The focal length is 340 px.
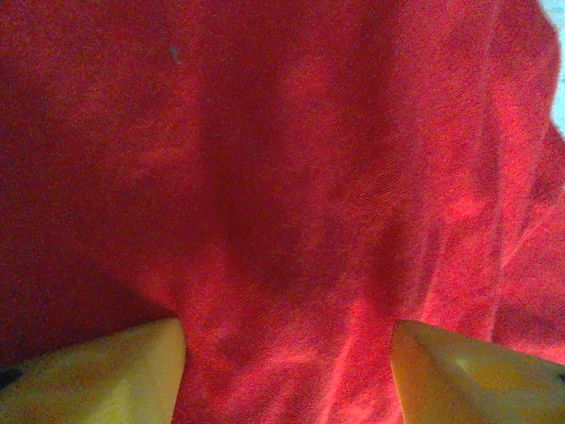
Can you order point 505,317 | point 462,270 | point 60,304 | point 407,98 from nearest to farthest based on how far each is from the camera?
point 60,304, point 407,98, point 462,270, point 505,317

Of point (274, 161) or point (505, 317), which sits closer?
point (274, 161)

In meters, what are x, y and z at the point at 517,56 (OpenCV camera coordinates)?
(0.081, -0.053, 0.117)

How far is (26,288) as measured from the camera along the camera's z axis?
0.07 m

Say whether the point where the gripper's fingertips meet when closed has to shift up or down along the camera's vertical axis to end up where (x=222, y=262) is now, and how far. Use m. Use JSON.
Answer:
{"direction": "up", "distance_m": 0.021}

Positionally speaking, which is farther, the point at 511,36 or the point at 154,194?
the point at 511,36

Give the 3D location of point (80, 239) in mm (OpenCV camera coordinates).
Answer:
(-46, 6, 78)

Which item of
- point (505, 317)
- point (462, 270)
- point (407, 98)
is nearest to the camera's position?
point (407, 98)

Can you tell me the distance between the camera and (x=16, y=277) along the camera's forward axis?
7.4 centimetres

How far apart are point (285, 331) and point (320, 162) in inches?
1.91

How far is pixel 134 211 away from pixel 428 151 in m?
0.09

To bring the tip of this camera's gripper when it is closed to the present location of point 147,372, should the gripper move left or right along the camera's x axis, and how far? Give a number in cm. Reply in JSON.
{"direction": "left", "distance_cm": 2.9}

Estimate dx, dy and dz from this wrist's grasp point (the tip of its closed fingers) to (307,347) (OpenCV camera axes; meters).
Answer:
(0.006, 0.007, 0.010)

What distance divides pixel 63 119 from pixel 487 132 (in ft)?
0.42

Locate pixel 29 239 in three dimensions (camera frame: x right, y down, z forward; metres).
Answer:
(-0.055, 0.006, 0.073)

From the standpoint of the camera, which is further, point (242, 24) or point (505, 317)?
point (505, 317)

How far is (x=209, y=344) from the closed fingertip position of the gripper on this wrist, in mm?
21

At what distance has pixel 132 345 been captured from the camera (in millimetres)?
73

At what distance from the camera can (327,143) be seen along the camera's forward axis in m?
0.10

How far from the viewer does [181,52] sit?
0.259ft

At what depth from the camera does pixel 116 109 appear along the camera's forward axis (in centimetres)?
7.5

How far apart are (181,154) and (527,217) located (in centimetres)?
13.9

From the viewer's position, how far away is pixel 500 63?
115mm

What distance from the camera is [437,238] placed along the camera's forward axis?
11.9 cm

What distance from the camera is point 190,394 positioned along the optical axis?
94mm

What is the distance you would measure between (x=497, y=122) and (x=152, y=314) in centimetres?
13.0

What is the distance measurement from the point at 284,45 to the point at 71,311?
0.08 meters
